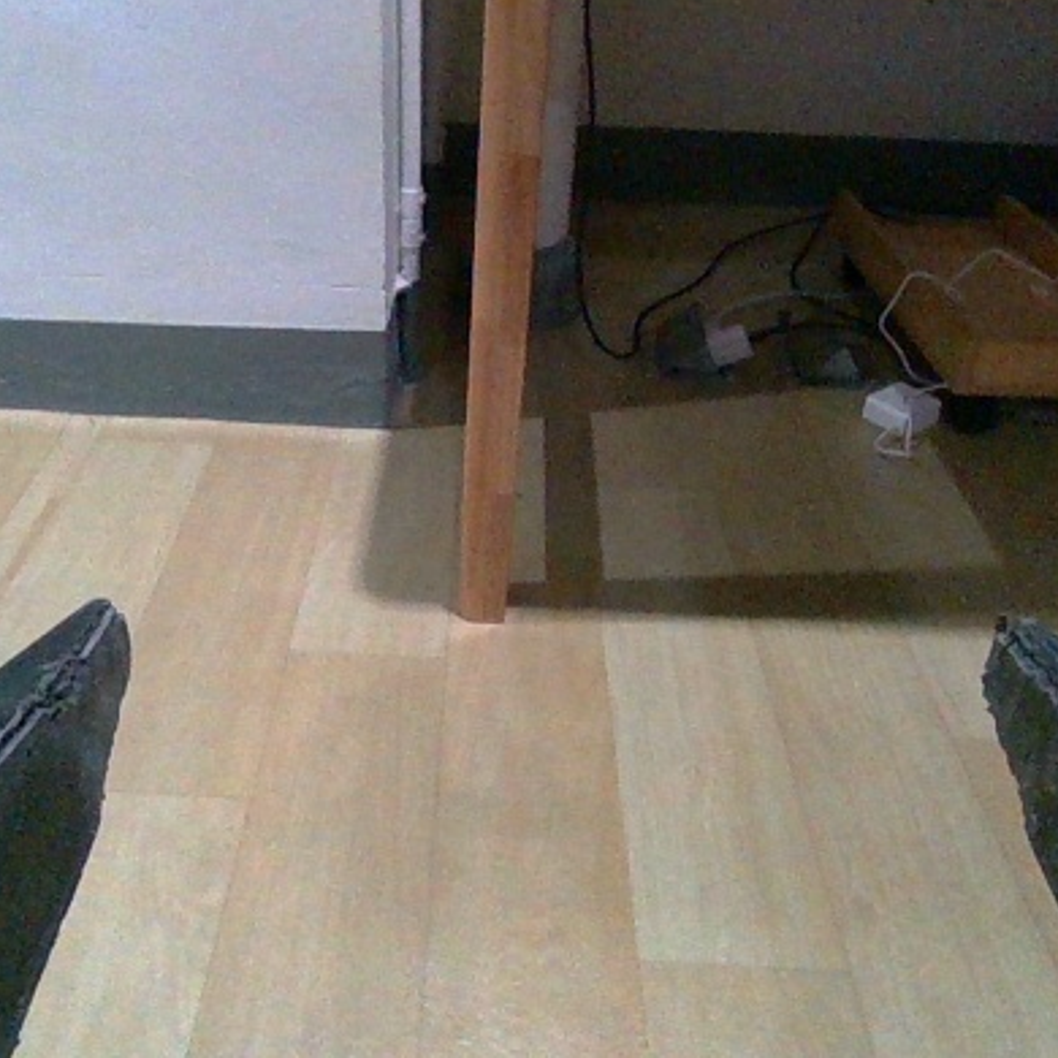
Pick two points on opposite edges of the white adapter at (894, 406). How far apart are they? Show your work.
Real size: about 7.3 cm
Edge pixels: (867, 396), (935, 423)
Apparent size = sqrt((935 - 867)^2 + (423 - 396)^2) = 73 px
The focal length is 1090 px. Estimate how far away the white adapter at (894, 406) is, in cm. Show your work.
Distance = focal length * real size / apparent size = 1090 * 7.3 / 73 = 109.0 cm
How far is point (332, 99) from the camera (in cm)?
91.1
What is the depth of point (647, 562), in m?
0.935
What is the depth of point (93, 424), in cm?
108.2
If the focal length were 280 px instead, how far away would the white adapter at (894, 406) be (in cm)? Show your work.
Distance = focal length * real size / apparent size = 280 * 7.3 / 73 = 28.0 cm
